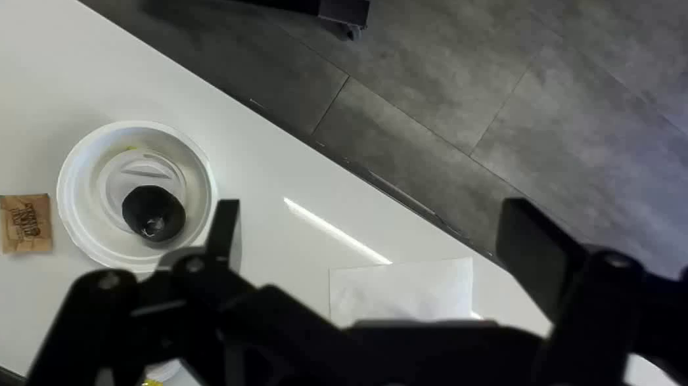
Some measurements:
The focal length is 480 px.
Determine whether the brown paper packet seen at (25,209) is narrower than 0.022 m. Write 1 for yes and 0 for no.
0
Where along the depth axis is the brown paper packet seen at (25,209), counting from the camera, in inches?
20.2 in
